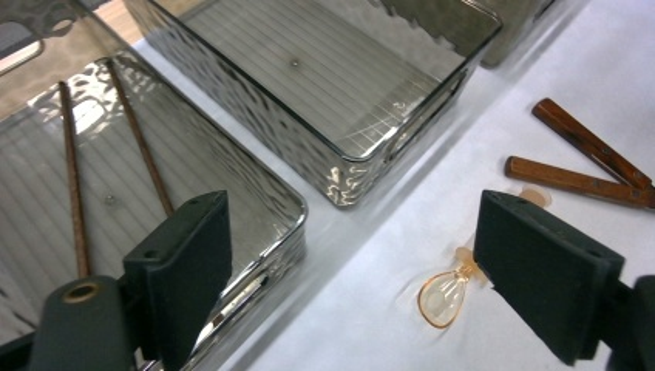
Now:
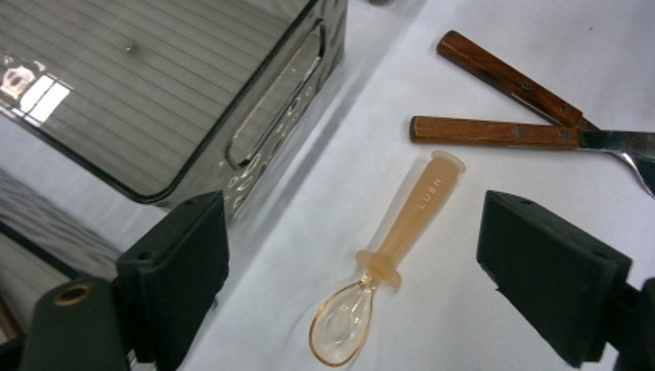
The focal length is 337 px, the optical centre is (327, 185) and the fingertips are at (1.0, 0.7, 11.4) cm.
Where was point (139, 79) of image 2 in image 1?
[297, 85]
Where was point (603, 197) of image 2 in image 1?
out of view
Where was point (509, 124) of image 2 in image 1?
[589, 177]
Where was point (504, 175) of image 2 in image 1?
[580, 216]
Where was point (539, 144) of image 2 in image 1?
[613, 197]
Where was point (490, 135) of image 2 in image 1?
[572, 182]
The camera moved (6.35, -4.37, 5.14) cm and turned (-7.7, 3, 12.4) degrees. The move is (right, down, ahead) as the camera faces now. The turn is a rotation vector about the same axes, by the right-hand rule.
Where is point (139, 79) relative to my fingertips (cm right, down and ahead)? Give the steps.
Match in image 1: (297, 85)
Lens distortion: small
With the camera's turn undone = (297, 85) rotated by (7.7, -3, -12.4) degrees = (250, 44)
Parallax in x = 250 − 139 = 111 px
Pixels from centre = 250 − 327 = -77 px
Depth = (focal length × move right − pixels from centre × move ahead) ÷ parallax = (337 × 6.35 − (-77) × 5.14) ÷ 111 = (2139.95 − (-395.78)) ÷ 111 = 2535.73 ÷ 111 = 22.8 cm
Right of the camera ≈ -12.8 cm
Down from the camera ≈ -7.3 cm
Offset = (right, down, depth) − fingertips = (-12.8, -7.3, 22.8) − (1.0, 0.7, 11.4) = (-13.8, -8.0, 11.4) cm
Between the fingers? no
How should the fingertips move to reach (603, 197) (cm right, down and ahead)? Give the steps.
Match in image 1: out of view, so can't triangulate
Depth by eye ≈ 19.7 cm
Right of the camera ≈ 16.4 cm
Down from the camera ≈ 0.7 cm
Offset = (right, down, depth) − fingertips = (16.4, 0.7, 19.7) − (1.0, 0.7, 11.4) = (15.4, 0.0, 8.3) cm
Between the fingers? no
